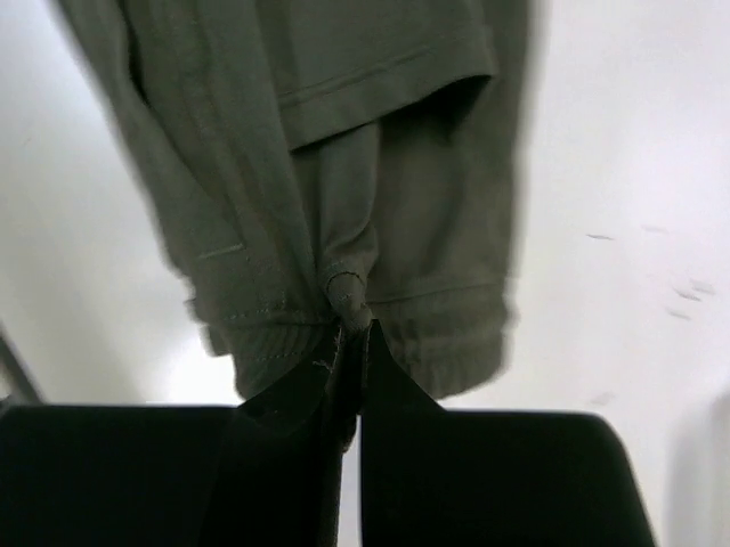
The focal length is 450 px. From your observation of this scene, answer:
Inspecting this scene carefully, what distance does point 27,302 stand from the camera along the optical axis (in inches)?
9.84

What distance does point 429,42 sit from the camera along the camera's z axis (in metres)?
0.186

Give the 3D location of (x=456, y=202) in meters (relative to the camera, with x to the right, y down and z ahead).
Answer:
(0.037, -0.030, 0.205)

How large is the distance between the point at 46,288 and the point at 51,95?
10.6cm

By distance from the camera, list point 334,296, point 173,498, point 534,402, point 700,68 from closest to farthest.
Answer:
point 173,498 < point 334,296 < point 700,68 < point 534,402

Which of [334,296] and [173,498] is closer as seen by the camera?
[173,498]

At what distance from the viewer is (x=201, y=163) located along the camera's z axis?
0.176m

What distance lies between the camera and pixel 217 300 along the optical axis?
7.05 inches

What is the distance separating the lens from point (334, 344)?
0.114 meters

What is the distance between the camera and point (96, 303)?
0.255m

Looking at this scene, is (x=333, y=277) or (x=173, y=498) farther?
(x=333, y=277)

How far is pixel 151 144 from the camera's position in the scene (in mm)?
176

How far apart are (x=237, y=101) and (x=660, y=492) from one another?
17.37 inches

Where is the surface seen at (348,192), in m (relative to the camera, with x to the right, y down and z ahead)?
(-0.011, -0.031, 0.185)

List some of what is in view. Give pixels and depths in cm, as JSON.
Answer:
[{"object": "shorts", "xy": [342, 217], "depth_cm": 18.3}]

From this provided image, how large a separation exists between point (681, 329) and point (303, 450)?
0.360 m

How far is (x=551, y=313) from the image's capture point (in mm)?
301

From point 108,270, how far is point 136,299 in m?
0.022
